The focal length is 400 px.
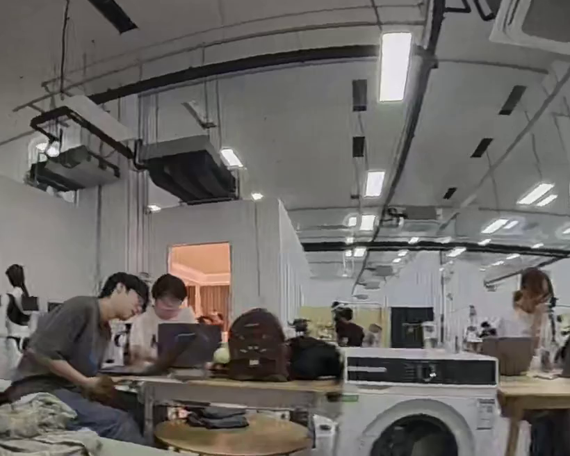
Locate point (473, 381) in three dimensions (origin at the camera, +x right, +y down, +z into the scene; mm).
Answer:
(706, 469, 1288)

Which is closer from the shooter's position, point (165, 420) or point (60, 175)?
point (165, 420)

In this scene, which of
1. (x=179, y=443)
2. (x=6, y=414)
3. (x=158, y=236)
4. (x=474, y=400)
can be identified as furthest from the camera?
(x=158, y=236)

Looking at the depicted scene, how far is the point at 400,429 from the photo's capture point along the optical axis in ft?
4.248

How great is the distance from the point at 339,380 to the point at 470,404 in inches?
19.82

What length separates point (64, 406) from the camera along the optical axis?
34.52 inches

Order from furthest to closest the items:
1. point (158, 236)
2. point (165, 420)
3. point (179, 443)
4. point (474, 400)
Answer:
point (158, 236), point (165, 420), point (179, 443), point (474, 400)

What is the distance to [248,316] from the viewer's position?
59.16 inches

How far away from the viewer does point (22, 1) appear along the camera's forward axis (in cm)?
342.2

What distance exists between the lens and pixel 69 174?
5.342 meters

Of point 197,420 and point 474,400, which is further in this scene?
point 197,420

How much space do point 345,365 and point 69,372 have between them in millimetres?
1097

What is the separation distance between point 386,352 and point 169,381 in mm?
811

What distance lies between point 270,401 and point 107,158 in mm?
5489

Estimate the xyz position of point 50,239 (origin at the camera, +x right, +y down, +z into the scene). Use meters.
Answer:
(-3.344, 0.034, 5.068)

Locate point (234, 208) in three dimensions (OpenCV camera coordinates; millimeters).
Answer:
(-799, -322, 6494)

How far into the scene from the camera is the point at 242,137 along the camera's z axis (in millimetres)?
6365

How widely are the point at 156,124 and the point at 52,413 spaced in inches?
225.78

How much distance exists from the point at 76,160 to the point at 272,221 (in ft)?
10.218

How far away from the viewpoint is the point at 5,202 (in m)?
4.377

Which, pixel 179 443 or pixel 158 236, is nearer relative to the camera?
pixel 179 443

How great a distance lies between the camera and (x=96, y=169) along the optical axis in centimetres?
549.0

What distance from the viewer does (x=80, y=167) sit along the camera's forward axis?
531.5 cm
